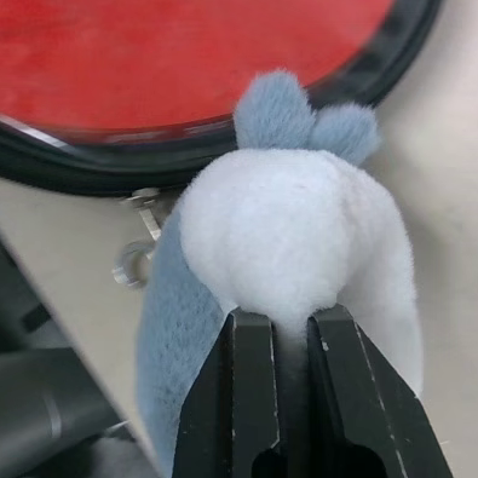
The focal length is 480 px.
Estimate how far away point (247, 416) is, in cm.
6.3
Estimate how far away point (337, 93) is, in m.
0.154
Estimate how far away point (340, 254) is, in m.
0.088
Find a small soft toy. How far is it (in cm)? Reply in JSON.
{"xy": [282, 232], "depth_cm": 8.6}
